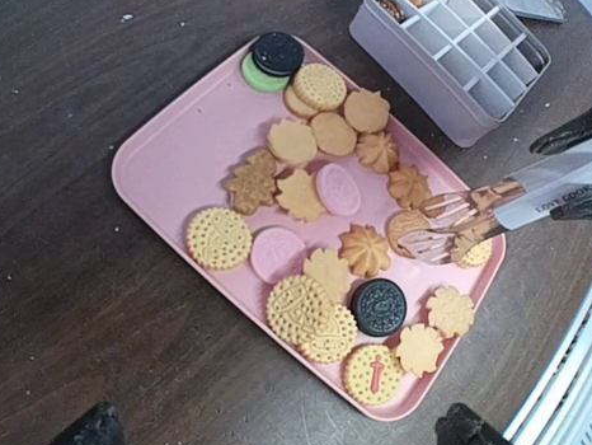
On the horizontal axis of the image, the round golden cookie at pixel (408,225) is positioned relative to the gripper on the right.
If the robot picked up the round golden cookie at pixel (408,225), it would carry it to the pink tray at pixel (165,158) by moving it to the left in the frame.
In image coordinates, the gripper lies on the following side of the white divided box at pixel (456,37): left.
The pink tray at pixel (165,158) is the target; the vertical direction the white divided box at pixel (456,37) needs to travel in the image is down.
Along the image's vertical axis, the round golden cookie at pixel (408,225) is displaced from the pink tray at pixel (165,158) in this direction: down.
